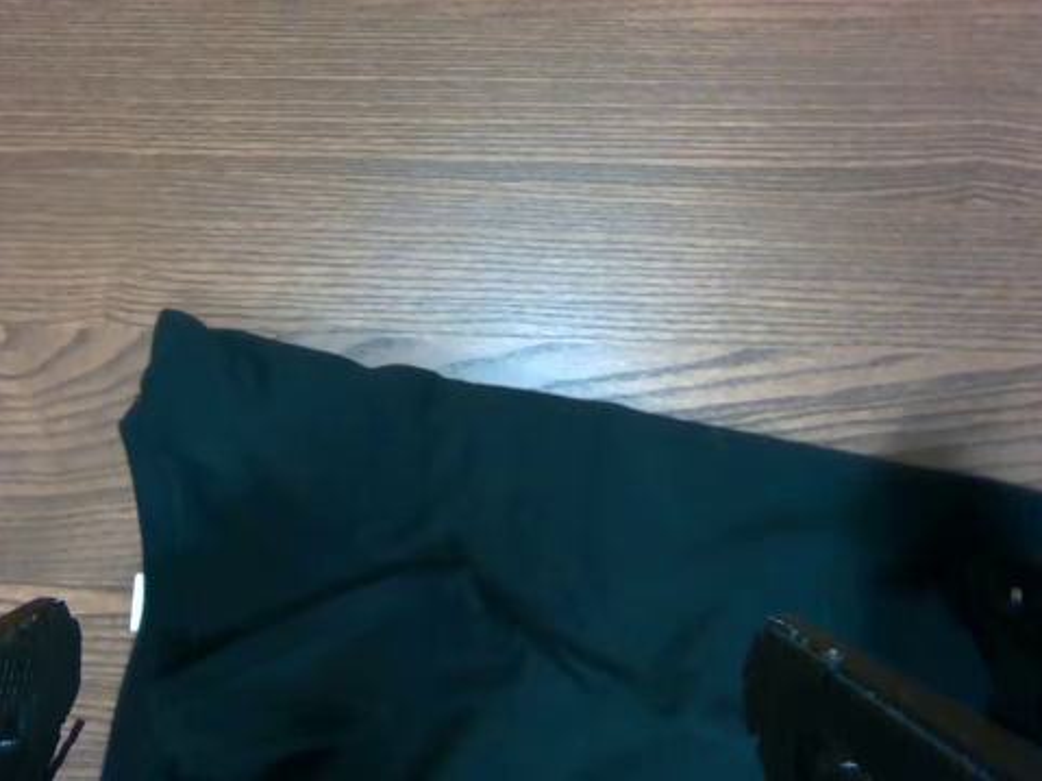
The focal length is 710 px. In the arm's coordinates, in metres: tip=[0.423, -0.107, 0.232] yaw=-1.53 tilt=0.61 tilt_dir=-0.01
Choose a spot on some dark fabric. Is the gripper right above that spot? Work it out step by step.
Dark fabric: at (470, 571)
Where the gripper would land: (395, 543)
Gap right in the picture ~ 0.035 m
Gap up in the picture ~ -0.012 m
Picture right, in the arm's axes = (cos(yaw), sin(yaw)) = (cos(-1.53), sin(-1.53)) = (0.041, -0.999)
Picture up, in the arm's axes = (-sin(yaw), cos(yaw)) = (0.999, 0.041)
Move = gap right * picture right + gap up * picture up = 0.035 * (0.041, -0.999) + (-0.012) * (0.999, 0.041) = (-0.011, -0.035) m
Target = tip + move = (0.423, -0.107) + (-0.011, -0.035) = (0.412, -0.142) m
Distance to move = sqrt((-0.011)**2 + (-0.035)**2) = 0.037 m
Lined up (within 0.02 m)? 0.037 >= 0.02, so no
